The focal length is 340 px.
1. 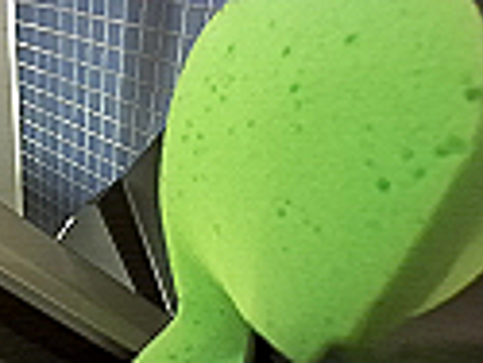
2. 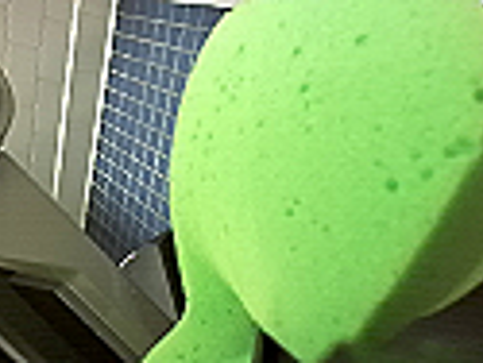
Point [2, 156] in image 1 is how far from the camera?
The camera is separated from point [2, 156] in image 1 by 0.980 m.
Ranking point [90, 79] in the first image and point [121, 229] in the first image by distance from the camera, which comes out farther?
Of point [90, 79] in the first image and point [121, 229] in the first image, the more distant from the viewpoint is point [90, 79] in the first image.
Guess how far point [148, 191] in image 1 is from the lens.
Judging by eye, point [148, 191] in image 1 is 0.402 m from the camera.
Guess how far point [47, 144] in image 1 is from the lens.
The z-distance from the camera to point [47, 144] in image 1 is 0.915 m.
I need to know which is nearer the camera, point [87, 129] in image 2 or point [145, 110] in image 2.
The nearer to the camera, of point [87, 129] in image 2 and point [145, 110] in image 2, is point [145, 110] in image 2.
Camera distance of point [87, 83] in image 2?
Seen from the camera, point [87, 83] in image 2 lies at a depth of 1.004 m.
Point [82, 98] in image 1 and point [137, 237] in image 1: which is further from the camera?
Depth comparison of point [82, 98] in image 1 and point [137, 237] in image 1: the farther is point [82, 98] in image 1.
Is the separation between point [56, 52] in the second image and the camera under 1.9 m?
yes
